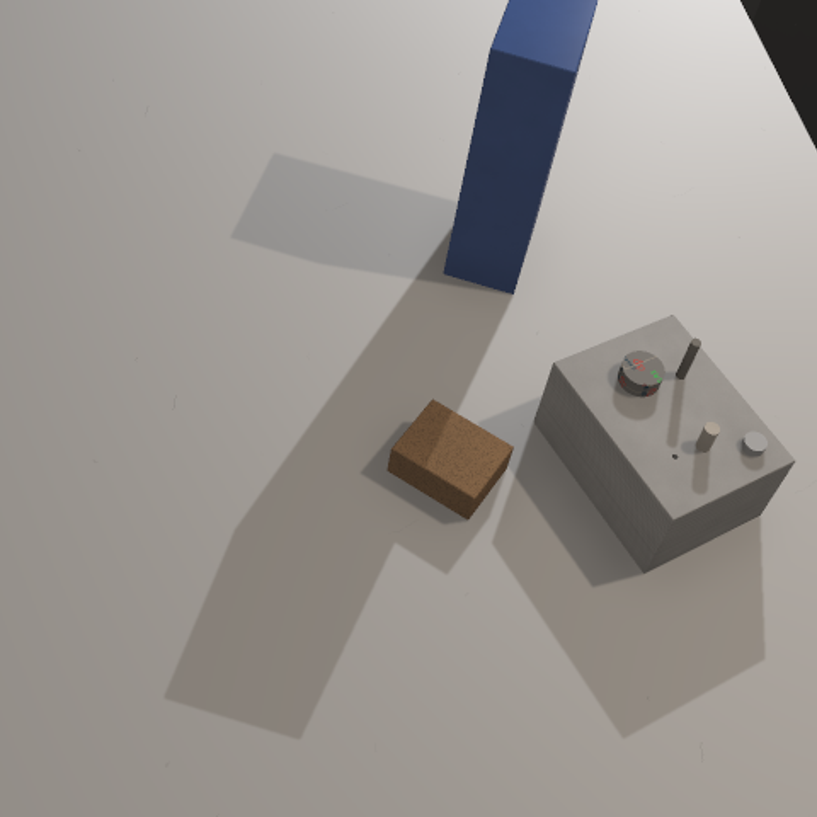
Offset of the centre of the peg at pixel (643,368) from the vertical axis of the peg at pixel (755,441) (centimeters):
9.4
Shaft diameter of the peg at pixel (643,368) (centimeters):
3.2
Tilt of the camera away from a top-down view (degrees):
37
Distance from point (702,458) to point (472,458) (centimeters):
16.2
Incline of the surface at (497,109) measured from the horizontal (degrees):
90
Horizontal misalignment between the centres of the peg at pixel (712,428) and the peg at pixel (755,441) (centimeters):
3.7
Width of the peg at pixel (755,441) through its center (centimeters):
1.7
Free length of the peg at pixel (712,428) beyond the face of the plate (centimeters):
2.2
